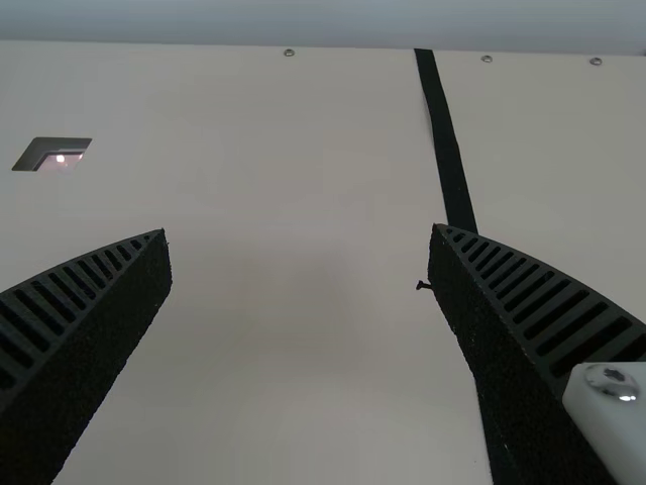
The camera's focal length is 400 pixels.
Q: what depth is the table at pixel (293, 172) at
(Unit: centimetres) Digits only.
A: 37.6
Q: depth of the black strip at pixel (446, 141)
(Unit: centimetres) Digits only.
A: 40.2
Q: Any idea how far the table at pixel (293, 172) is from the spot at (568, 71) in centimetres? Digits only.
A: 37.7
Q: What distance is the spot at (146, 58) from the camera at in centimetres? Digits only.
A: 50.4
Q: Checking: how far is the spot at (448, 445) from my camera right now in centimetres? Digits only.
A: 23.8
